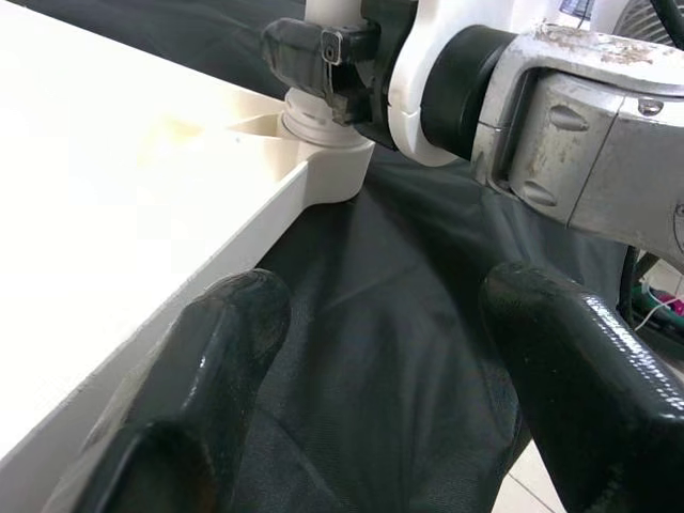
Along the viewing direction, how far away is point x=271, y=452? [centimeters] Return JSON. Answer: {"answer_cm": 15.0}
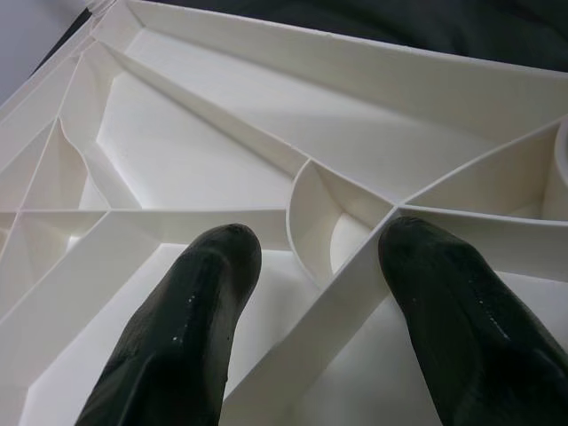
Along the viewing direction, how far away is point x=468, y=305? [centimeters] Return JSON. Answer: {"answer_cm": 6.1}
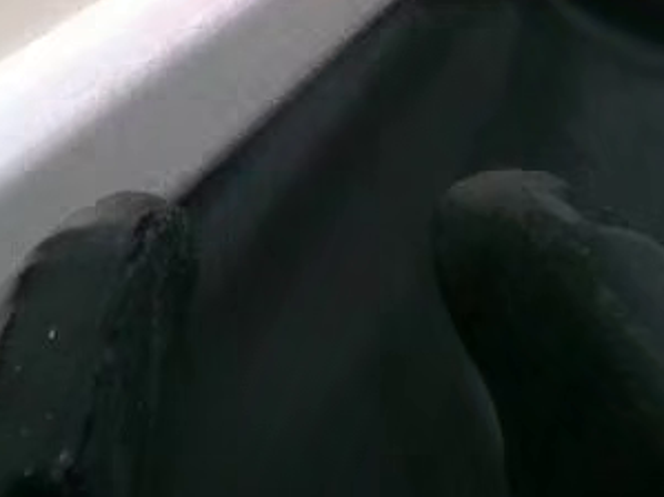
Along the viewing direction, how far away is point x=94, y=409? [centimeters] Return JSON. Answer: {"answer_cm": 6.2}
